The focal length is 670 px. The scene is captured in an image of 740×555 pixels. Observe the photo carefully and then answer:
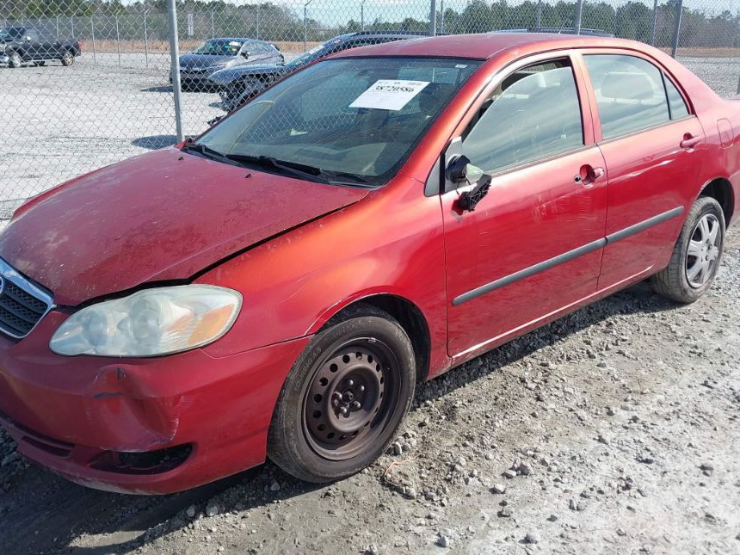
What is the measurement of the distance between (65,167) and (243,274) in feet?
23.7

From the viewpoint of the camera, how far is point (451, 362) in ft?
10.1

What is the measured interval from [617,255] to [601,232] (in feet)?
0.89

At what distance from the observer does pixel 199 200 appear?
278cm

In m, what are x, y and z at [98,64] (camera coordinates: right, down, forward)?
(-9.92, -7.77, 24.13)

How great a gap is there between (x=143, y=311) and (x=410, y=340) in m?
1.13

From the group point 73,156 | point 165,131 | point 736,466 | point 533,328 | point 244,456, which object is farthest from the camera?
point 165,131

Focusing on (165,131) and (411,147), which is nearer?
(411,147)

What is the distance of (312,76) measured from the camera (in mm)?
3859

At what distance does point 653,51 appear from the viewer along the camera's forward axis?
4.20m

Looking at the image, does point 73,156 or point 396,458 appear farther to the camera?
point 73,156

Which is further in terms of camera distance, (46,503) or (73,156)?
(73,156)

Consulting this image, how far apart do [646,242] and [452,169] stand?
171cm

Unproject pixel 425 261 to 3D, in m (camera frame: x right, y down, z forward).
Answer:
(0.23, -0.07, 2.75)

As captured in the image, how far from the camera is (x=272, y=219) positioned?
2.56m

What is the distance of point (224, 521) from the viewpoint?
256 centimetres

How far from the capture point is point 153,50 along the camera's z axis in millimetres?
17890

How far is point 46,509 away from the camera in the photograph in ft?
8.63

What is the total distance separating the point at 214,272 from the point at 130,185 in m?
0.99

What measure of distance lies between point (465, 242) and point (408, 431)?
92 cm

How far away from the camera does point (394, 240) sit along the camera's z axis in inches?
104

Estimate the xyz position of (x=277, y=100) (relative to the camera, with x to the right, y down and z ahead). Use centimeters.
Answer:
(-53, -101, 379)

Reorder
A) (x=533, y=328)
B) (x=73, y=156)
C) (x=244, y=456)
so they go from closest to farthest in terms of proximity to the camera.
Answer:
1. (x=244, y=456)
2. (x=533, y=328)
3. (x=73, y=156)
